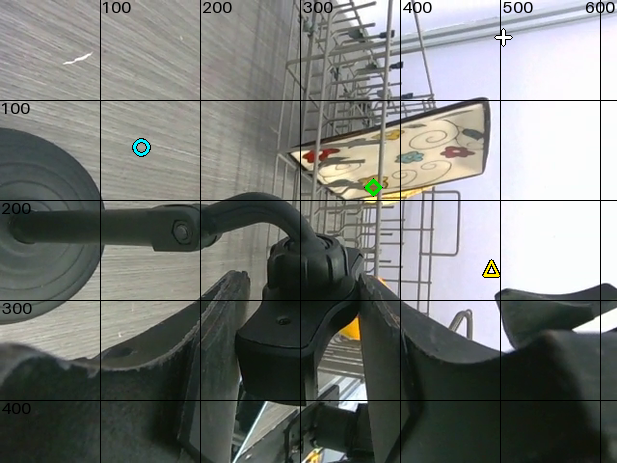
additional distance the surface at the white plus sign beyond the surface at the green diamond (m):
0.240
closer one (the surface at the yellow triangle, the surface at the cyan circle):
surface at the cyan circle
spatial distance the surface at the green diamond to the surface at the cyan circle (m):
0.351
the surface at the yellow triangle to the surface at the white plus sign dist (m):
0.499
